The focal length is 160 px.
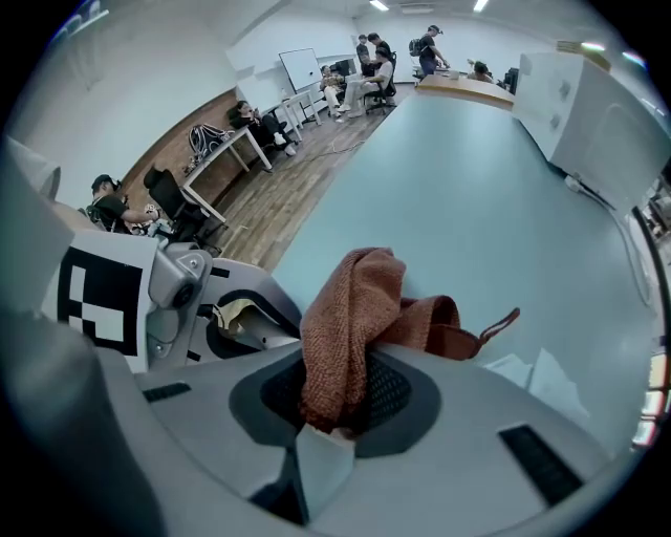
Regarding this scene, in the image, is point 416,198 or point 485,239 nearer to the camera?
point 485,239

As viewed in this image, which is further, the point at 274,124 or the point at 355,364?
the point at 274,124

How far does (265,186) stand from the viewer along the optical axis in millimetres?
2103

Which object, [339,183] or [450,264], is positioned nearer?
[450,264]

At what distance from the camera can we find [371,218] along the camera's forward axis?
0.689ft

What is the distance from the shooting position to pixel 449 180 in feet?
0.668

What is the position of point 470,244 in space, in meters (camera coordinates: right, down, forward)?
(0.154, -0.022, 0.153)

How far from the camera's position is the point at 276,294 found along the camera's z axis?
0.135 meters

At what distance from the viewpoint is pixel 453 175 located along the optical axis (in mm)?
206

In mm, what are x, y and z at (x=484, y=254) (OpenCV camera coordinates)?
(167, -11, 143)

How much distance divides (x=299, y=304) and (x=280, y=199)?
193.5cm

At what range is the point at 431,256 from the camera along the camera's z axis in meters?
0.162

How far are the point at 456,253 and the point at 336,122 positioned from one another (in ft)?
12.678

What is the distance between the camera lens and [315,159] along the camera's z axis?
202.7 centimetres

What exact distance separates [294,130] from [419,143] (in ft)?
11.525

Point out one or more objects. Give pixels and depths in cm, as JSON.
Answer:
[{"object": "rust-brown terry cloth", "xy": [351, 316], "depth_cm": 8.7}]

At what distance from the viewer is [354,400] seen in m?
0.075

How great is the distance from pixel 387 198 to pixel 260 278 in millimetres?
199
